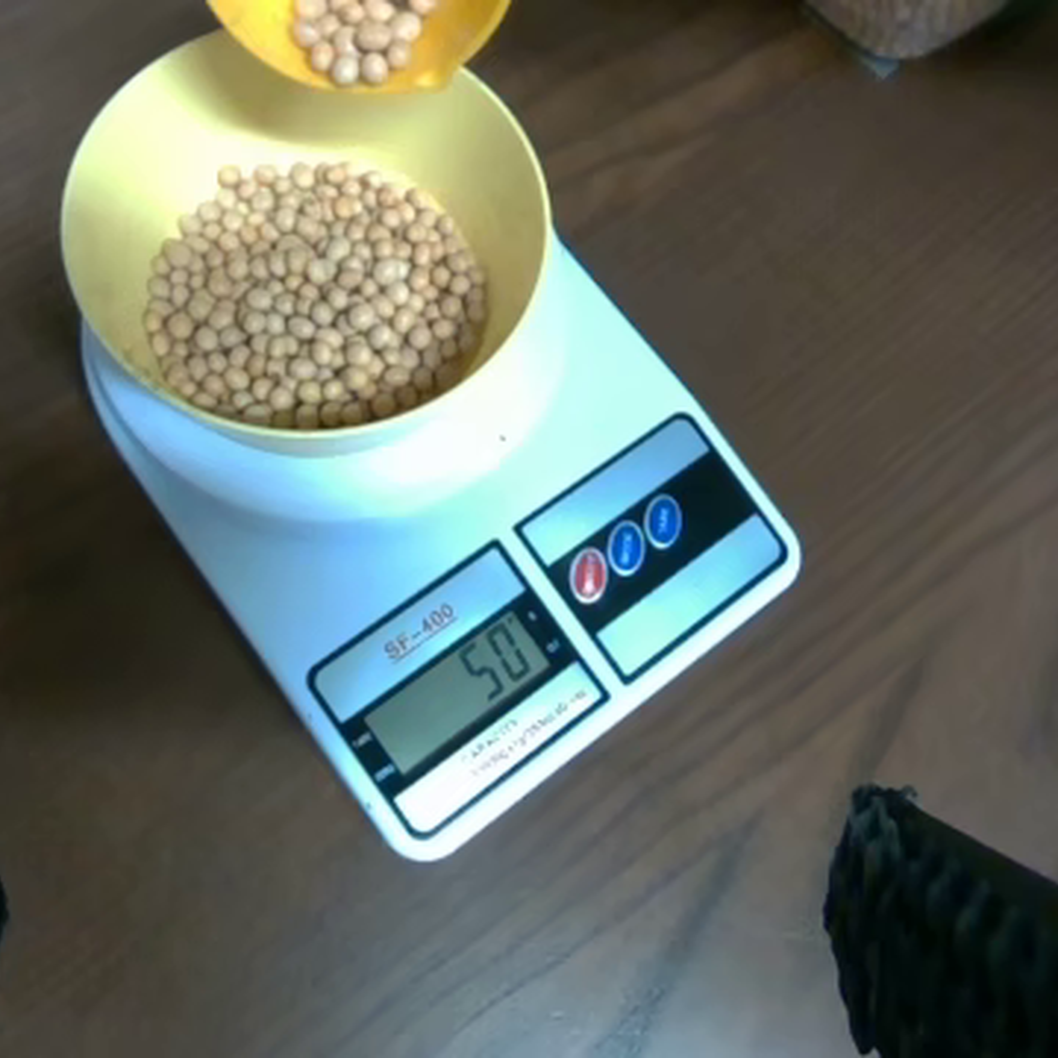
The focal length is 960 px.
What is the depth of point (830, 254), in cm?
34.2
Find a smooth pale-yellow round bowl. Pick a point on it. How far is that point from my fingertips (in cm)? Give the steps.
Where the fingertips would meet: pixel (404, 869), depth: about 9.5 cm
Smooth pale-yellow round bowl: pixel (207, 113), depth: about 26.0 cm
Forward = object depth - fingertip depth = 26.0 - 9.5 = 16.5 cm
Right of the fingertips: about -5.6 cm
Down from the fingertips: about -14.8 cm
Distance = sqrt(forward^2 + right^2 + down^2) = sqrt(16.5^2 + (-5.6)^2 + (-14.8)^2) = 22.9 cm
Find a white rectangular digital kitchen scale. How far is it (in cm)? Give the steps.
Position in the image: (468, 621)
Opposite edges: (232, 618), (631, 327)
Span in pixels = sqrt((631 - 232)^2 + (618 - 327)^2) = 494 px
True span: about 15.1 cm
Distance from the camera = focal length * true span / span in pixels = 960 * 15.1 / 494 = 29.3 cm
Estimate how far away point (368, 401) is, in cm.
25.7
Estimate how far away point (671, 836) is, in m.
0.272
